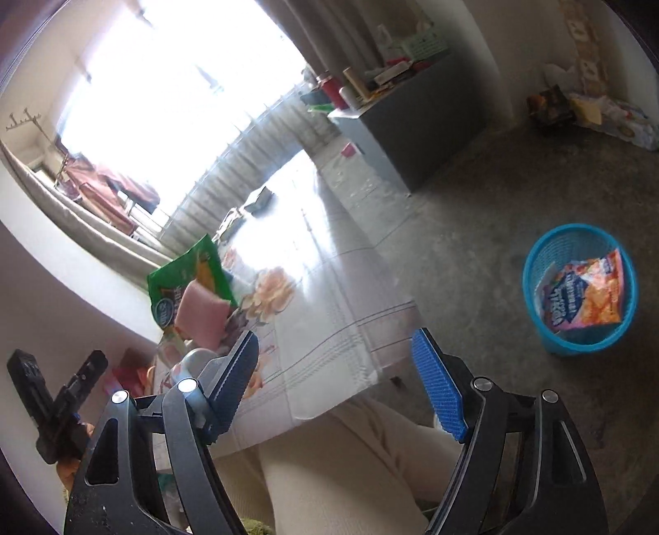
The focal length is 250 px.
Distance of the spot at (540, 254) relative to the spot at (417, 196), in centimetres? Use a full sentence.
The segment joining the spot at (417, 196) and the spot at (540, 254) has a length of 64.9 centimeters.
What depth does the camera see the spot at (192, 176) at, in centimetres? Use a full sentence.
The camera sees the spot at (192, 176) at a depth of 188.7 centimeters.
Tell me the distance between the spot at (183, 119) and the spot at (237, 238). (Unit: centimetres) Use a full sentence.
The spot at (183, 119) and the spot at (237, 238) sit about 188.9 centimeters from each other.
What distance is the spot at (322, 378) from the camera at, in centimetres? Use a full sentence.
In this image, the depth of the spot at (322, 378) is roughly 19.9 centimeters.
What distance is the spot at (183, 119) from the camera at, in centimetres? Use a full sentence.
The range from the camera to the spot at (183, 119) is 154.9 centimeters.
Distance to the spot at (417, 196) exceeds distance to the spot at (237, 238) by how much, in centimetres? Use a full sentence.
The additional distance from the camera to the spot at (417, 196), beyond the spot at (237, 238), is 42.3 centimeters.
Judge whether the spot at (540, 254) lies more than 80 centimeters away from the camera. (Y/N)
N.
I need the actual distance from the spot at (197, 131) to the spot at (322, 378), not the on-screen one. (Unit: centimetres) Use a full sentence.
The estimated distance from the spot at (322, 378) to the spot at (197, 131) is 225.2 centimeters.
